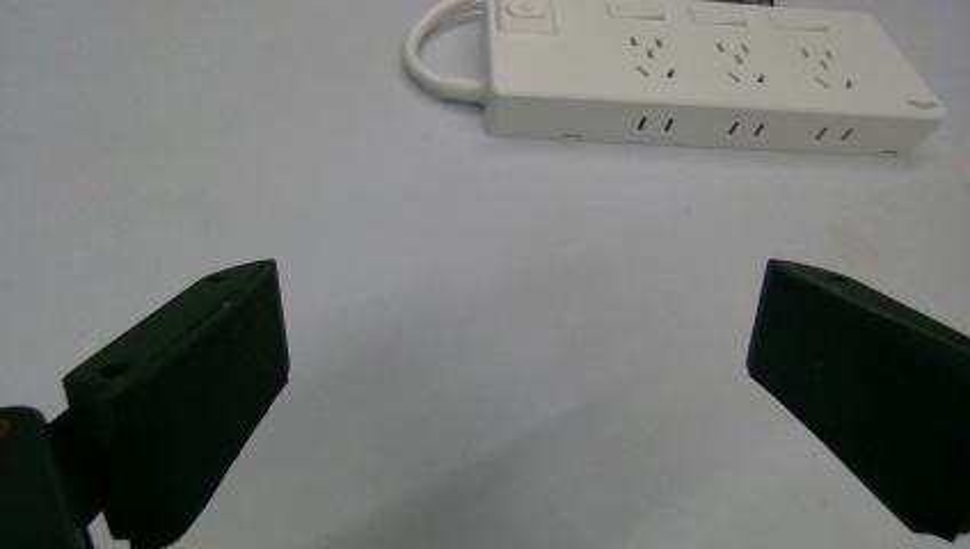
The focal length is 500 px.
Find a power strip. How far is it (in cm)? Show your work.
Position in the image: (698, 78)
Edge pixels: (403, 57), (926, 84)
Size in the image = √((926 − 403)² + (84 − 57)²) = 524 px
Real size ≈ 25.3 cm
Depth = focal length × real size / size in the image = 500 × 25.3 / 524 = 24.1 cm
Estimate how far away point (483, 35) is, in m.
0.244
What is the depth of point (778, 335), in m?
0.090
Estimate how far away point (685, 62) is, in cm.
23.2
